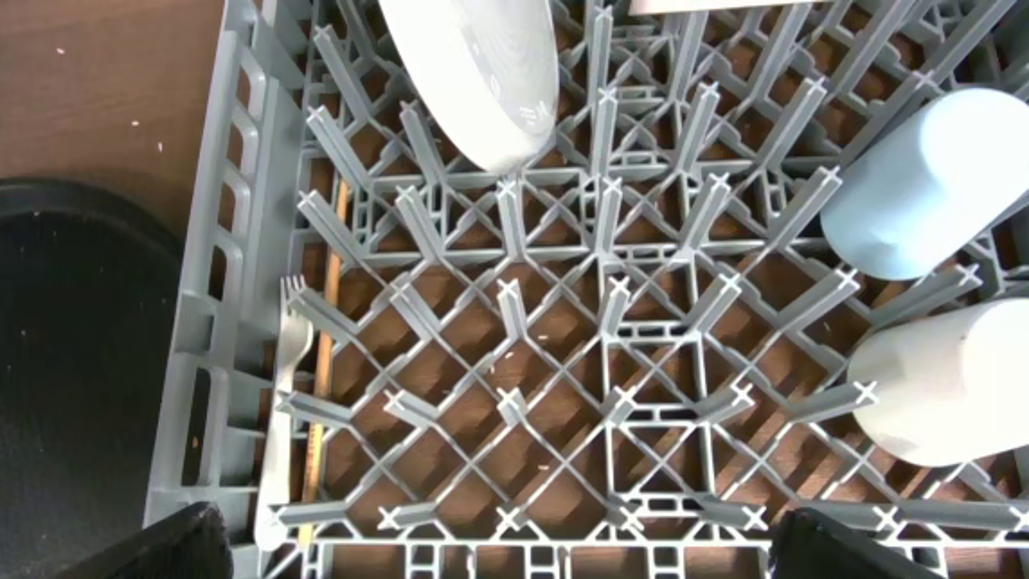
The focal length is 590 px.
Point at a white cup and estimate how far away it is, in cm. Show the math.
Location: (975, 382)
Endpoints: (953, 312), (991, 455)
Apparent size = √((991 − 953)² + (455 − 312)²) = 148 px
Real size ≈ 6.5 cm
Distance = focal length × real size ÷ apparent size = 590 × 6.5 ÷ 148 = 25.9 cm
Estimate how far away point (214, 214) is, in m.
0.31
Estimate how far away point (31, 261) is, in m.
0.42
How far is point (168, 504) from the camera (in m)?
0.27
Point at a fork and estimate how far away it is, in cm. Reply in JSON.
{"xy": [277, 432], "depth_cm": 34.1}
